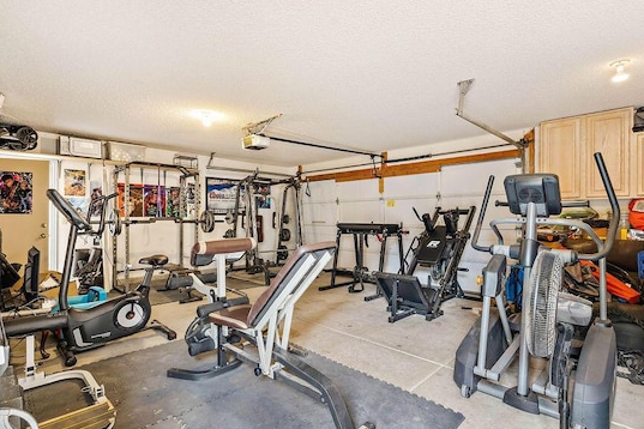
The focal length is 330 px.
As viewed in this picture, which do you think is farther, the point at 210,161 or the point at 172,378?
the point at 210,161

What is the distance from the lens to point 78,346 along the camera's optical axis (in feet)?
9.54

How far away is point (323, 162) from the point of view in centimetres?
800

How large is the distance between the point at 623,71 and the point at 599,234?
1807mm

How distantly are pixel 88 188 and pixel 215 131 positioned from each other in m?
2.55

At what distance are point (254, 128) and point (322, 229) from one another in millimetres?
3737

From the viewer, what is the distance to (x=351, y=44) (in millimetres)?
2524

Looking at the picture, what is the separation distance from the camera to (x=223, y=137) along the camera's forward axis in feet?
17.8

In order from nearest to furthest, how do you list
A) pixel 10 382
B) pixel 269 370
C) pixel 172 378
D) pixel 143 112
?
pixel 10 382 < pixel 269 370 < pixel 172 378 < pixel 143 112

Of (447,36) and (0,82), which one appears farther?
(0,82)

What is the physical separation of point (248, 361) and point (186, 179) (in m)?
5.24

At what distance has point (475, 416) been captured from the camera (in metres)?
2.06

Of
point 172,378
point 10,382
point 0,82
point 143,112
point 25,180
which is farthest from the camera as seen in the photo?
point 25,180

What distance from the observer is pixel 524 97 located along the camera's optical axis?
3.61 m

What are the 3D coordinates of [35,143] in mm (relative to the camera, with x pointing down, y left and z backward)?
(-1027, 4168, -4843)

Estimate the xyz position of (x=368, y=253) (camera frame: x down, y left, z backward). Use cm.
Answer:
(84, -99, -699)

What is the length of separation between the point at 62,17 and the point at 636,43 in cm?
397

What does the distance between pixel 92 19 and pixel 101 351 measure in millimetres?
2769

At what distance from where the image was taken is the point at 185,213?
6.59m

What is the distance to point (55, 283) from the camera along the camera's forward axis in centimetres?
407

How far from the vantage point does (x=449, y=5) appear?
2.05 metres

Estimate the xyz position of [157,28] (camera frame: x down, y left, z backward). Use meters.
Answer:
(-1.26, 1.11, -2.29)

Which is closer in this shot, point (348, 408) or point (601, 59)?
point (348, 408)
